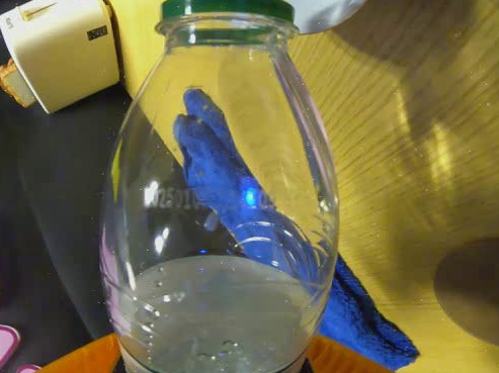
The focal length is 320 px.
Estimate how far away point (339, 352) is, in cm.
10.0
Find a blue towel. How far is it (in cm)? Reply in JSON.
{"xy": [224, 183], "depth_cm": 7.0}
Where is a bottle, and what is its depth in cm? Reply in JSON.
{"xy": [219, 226], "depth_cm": 7.1}
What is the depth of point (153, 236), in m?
0.074
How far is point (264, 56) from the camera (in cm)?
7.3
